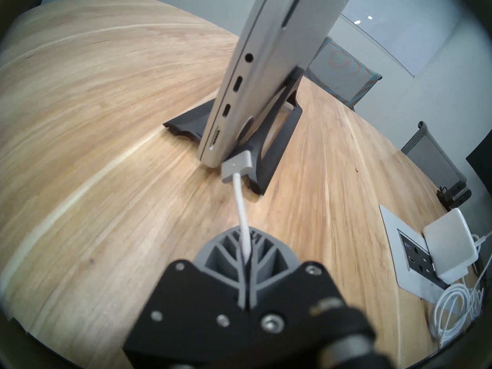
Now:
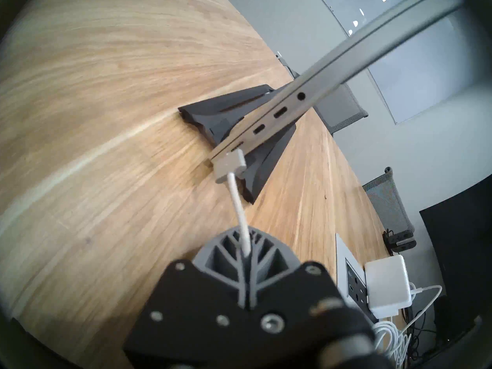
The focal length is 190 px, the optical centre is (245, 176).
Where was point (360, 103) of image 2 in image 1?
[370, 67]
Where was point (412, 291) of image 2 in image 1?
[476, 243]
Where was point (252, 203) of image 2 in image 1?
[262, 194]
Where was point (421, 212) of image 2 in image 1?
[468, 159]
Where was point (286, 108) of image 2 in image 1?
[241, 77]
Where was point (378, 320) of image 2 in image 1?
[448, 285]
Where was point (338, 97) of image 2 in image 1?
[344, 68]
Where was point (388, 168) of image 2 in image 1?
[421, 123]
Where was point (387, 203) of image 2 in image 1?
[432, 160]
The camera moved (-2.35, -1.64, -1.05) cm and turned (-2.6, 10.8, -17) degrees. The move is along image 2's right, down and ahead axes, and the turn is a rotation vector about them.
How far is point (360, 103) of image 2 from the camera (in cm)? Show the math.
Same point in image 1: (370, 67)
Lens distortion: too large to triangulate
Estimated depth ≈ 200.4 cm
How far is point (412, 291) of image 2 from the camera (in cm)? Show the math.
Same point in image 1: (476, 243)
Lens distortion: too large to triangulate
Estimated depth ≈ 24.7 cm
